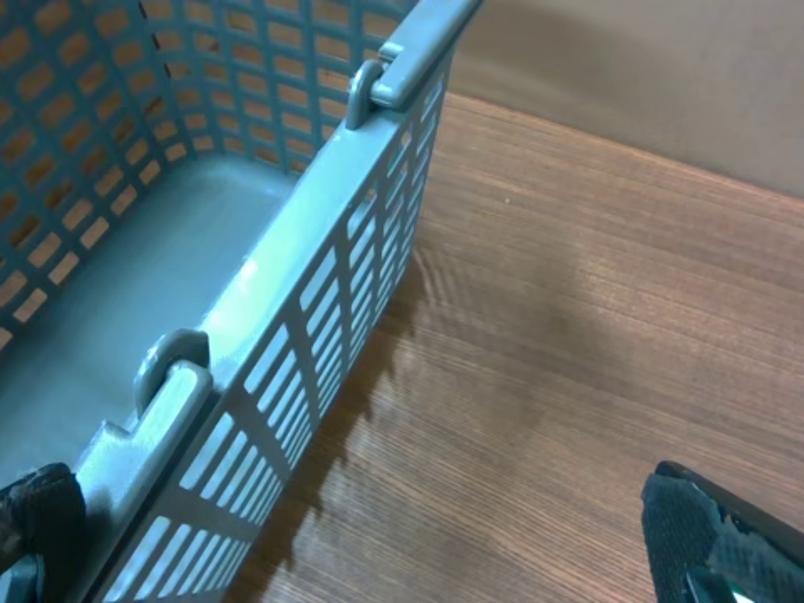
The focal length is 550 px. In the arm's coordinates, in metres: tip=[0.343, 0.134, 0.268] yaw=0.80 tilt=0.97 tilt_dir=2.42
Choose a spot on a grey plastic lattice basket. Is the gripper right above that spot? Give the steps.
Grey plastic lattice basket: at (103, 144)
Where the gripper would land: (393, 575)
Error right in the image ≈ -0.216 m
Error up in the image ≈ 0.289 m
Image right, in the arm's axes = (cos(yaw), sin(yaw)) = (cos(0.80), sin(0.80)) = (0.697, 0.717)
Image up, in the arm's axes = (-sin(yaw), cos(yaw)) = (-0.717, 0.697)
Move = error right × image right + error up × image up = -0.216 × (0.697, 0.717) + 0.289 × (-0.717, 0.697) = (-0.358, 0.047) m
Target = tip + move = (0.343, 0.134) + (-0.358, 0.047) = (-0.015, 0.181) m
Length of the move = √((-0.358)² + 0.047²) = 0.361 m
Lined up (within 0.02 m)? 0.361 ≥ 0.02, so no
